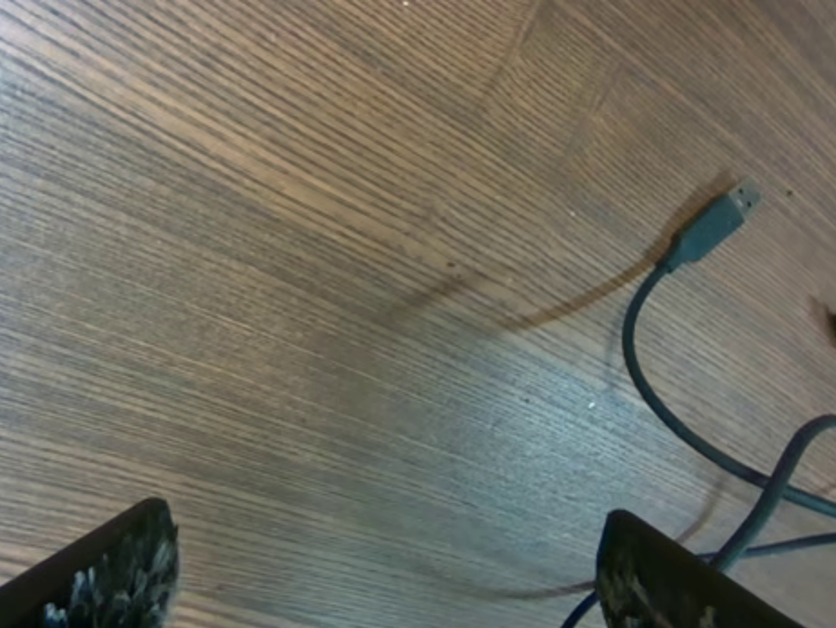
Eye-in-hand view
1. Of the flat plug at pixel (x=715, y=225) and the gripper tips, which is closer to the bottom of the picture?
the gripper tips
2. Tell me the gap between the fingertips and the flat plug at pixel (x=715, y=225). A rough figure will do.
about 20 cm
